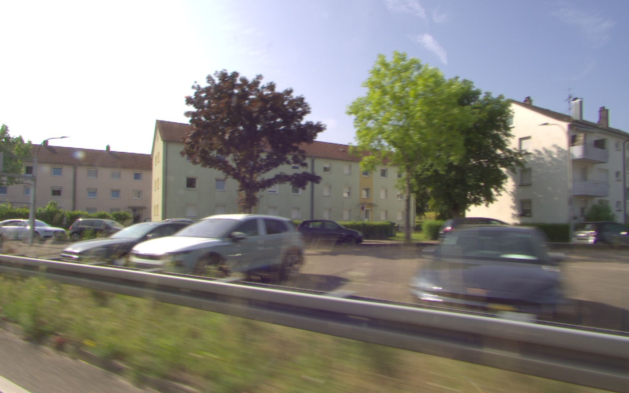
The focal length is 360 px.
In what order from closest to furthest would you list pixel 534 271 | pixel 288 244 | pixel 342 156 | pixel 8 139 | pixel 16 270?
pixel 534 271 < pixel 16 270 < pixel 288 244 < pixel 8 139 < pixel 342 156

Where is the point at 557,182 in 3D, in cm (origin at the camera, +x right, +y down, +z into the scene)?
(2011, -107, 3076)

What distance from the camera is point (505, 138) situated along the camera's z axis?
31.7 meters

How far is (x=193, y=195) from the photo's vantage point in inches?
1363

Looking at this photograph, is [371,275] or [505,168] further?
[505,168]

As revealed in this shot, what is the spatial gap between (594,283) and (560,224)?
21.9 metres

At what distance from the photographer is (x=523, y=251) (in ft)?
18.8

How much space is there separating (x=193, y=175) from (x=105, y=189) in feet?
76.1

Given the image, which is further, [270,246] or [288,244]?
[288,244]

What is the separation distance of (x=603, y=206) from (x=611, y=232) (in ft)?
39.4

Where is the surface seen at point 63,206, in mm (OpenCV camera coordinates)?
(-33675, 1304, 47193)

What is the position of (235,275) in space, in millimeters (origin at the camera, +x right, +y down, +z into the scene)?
(-1663, 1584, 7431)

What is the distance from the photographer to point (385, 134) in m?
18.4

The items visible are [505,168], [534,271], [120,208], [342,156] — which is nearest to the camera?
[534,271]

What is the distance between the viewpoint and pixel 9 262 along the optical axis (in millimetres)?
5987

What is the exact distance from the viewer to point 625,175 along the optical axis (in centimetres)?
3495

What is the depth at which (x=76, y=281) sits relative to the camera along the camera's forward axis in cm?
474

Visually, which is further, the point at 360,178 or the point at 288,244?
the point at 360,178

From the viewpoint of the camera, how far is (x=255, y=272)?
7.93m

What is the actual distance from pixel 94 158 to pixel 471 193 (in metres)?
49.3

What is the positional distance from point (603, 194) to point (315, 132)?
25.7 metres

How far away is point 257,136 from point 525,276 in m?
16.5

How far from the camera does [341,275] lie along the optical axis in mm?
9778
